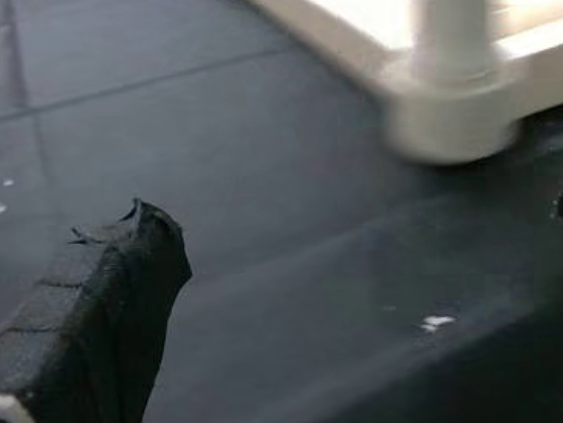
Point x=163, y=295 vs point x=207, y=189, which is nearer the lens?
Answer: Point x=163, y=295 is closest.
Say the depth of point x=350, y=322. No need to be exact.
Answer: About 21 cm from the camera.
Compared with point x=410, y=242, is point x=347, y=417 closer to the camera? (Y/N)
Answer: Y
